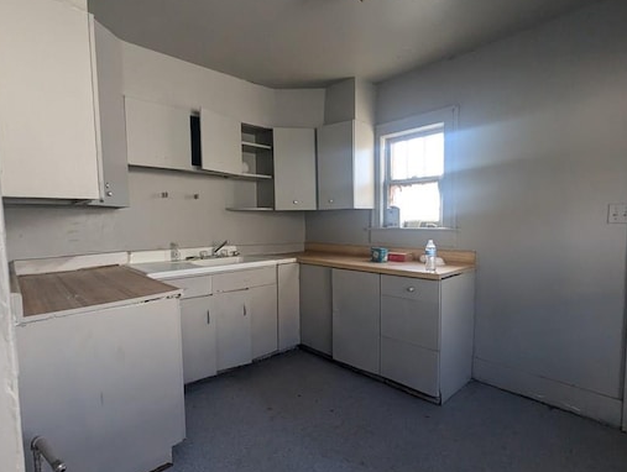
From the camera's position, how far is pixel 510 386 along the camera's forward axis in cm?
235

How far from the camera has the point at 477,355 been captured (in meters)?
2.52

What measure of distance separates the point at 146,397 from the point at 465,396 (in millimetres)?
2023

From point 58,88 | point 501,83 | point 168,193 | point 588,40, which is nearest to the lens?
point 58,88

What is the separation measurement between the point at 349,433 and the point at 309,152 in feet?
7.78

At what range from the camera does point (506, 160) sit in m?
2.35

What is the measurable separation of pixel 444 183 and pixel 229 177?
191 cm

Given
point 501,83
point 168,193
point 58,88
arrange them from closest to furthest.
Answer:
1. point 58,88
2. point 501,83
3. point 168,193

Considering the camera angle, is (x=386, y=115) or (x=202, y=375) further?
(x=386, y=115)

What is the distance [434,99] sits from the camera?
2.74 metres

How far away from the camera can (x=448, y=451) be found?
5.82 ft

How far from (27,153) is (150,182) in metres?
1.31

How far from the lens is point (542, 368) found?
7.22 ft

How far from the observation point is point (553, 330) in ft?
7.09

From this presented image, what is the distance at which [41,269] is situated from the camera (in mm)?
2230

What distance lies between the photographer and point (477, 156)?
2.49 meters

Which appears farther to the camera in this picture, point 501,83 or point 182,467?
point 501,83

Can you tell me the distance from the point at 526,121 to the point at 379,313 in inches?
65.8

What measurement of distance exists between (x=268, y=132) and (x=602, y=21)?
255cm

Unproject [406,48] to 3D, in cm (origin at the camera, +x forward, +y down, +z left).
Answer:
(252, -140, -70)

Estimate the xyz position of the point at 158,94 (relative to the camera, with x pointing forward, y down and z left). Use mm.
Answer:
(2707, -1110, 1207)

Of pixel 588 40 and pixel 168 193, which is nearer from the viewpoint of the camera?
pixel 588 40

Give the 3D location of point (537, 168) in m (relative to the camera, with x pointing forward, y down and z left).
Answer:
(2.21, -0.45, -1.49)
